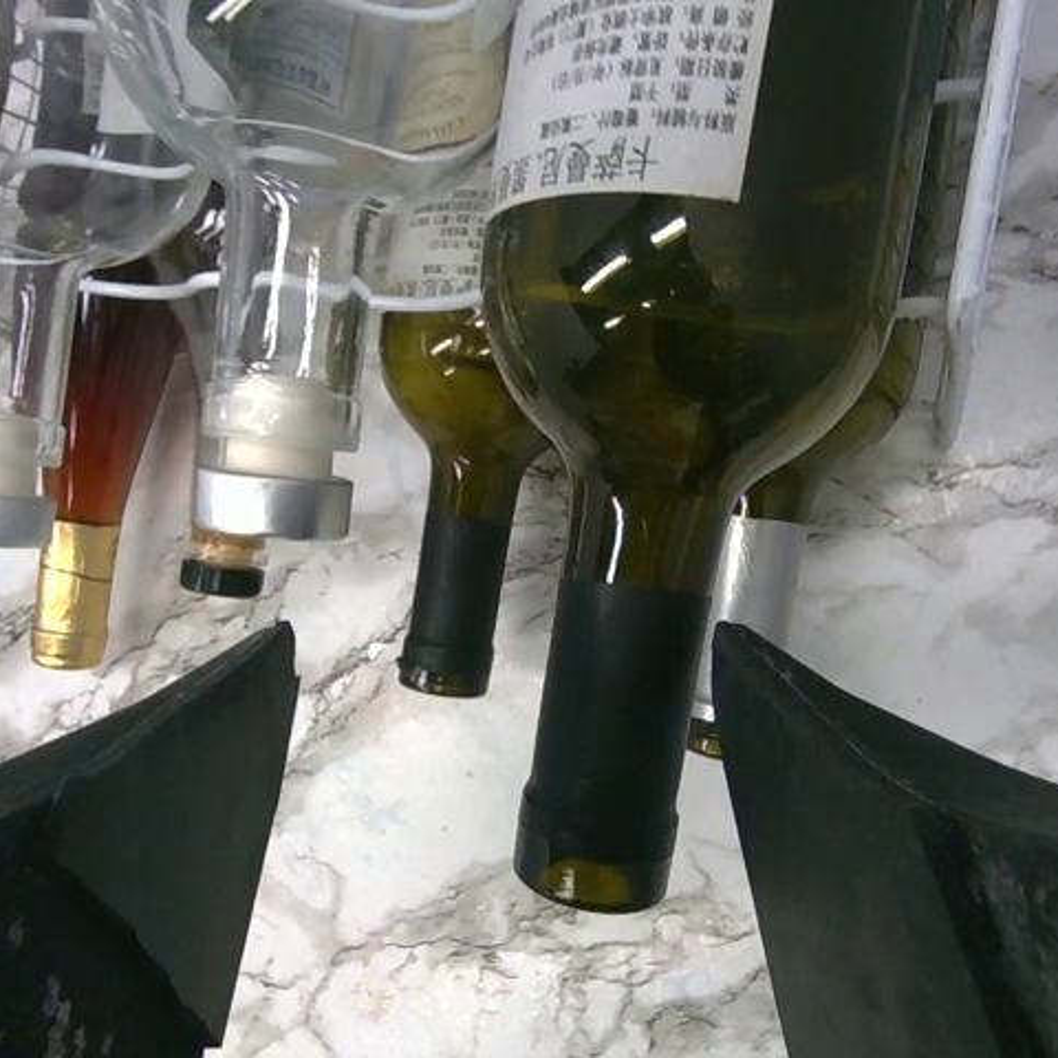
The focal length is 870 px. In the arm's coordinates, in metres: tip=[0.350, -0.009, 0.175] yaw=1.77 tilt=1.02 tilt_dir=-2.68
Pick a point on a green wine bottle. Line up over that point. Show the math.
Green wine bottle: pixel (759, 567)
Spot straight below the gripper: (528, 646)
Offset right in the picture ≈ 0.027 m
Offset up in the picture ≈ 0.019 m
Picture right, in the arm's axes = (cos(yaw), sin(yaw)) = (cos(1.77), sin(1.77)) = (-0.198, 0.980)
Picture up, in the arm's axes = (-sin(yaw), cos(yaw)) = (-0.980, -0.198)
Move = offset right · picture right + offset up · picture up = 0.027 · (-0.198, 0.980) + 0.019 · (-0.980, -0.198) = (-0.024, 0.023) m
Target = tip + move = (0.350, -0.009) + (-0.024, 0.023) = (0.326, 0.014) m
Length of the move = √((-0.024)² + 0.023²) = 0.033 m
Already lined up (within 0.02 m)? 0.033 ≥ 0.02, so no
